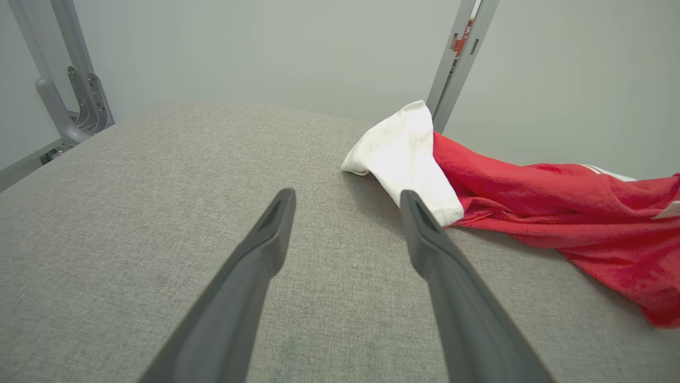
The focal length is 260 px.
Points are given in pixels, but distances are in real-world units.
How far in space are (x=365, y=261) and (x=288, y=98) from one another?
63.0cm

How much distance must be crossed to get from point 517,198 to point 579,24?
2.069 ft

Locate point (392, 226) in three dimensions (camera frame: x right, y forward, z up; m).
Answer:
(0.048, 0.233, -0.041)

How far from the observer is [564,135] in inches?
27.57

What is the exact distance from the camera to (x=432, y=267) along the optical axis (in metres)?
0.075

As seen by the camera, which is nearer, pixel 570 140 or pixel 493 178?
pixel 493 178

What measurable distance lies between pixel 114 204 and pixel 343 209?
19.8cm

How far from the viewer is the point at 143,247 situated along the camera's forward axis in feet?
0.610

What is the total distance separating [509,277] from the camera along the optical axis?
0.207 m

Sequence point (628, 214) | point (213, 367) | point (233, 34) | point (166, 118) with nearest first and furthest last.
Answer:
1. point (213, 367)
2. point (628, 214)
3. point (166, 118)
4. point (233, 34)

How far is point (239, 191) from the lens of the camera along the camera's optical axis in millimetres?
243

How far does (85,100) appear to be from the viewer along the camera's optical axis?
0.783 meters

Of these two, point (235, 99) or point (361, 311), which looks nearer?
point (361, 311)

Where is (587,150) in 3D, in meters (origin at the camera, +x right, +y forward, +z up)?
(0.713, 0.715, 0.088)

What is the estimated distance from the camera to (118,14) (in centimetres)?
64.5

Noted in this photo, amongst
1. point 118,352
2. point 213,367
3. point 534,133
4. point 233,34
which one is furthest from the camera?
point 534,133

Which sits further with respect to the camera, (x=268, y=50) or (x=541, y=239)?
(x=268, y=50)

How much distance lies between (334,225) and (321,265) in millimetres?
41

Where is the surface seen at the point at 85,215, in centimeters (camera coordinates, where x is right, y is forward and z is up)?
(-20.8, 20.1, -2.8)

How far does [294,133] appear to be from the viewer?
34.9 cm

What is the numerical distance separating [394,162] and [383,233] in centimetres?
6.2

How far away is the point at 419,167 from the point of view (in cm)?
22.0

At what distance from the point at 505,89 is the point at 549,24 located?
0.159 metres
